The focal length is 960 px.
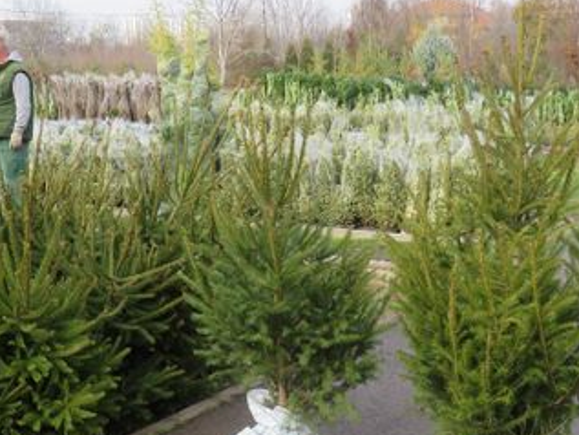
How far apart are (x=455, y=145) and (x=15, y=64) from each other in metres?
5.37

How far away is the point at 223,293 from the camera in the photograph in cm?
419

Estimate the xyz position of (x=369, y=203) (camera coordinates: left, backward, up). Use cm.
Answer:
(-93, -1111, 16)

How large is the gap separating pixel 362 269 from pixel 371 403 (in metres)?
1.54

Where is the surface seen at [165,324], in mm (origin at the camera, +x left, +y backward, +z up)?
(661, -5127, -571)

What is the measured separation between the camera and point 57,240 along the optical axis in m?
4.85

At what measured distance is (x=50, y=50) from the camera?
38560 mm

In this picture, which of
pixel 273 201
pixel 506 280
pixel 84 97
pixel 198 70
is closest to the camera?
pixel 506 280

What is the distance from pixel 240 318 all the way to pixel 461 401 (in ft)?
3.89

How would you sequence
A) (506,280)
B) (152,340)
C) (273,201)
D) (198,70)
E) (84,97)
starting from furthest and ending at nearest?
(84,97) > (198,70) > (152,340) > (273,201) > (506,280)

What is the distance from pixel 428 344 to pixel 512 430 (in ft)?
1.48

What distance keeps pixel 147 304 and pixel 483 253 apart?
7.78 ft

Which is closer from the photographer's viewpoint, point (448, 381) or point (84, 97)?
point (448, 381)

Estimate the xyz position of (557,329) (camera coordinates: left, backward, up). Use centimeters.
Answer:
(-95, -334, -40)

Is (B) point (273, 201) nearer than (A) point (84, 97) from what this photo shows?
Yes

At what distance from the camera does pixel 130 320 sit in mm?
5007

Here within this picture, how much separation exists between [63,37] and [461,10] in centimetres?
1851

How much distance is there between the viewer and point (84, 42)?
4317 cm

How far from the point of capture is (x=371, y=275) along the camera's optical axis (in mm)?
4468

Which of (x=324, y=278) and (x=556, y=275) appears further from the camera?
(x=324, y=278)

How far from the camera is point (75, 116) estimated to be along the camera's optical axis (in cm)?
1778

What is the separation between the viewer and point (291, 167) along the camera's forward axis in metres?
4.24

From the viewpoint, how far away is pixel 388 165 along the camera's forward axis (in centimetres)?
1106
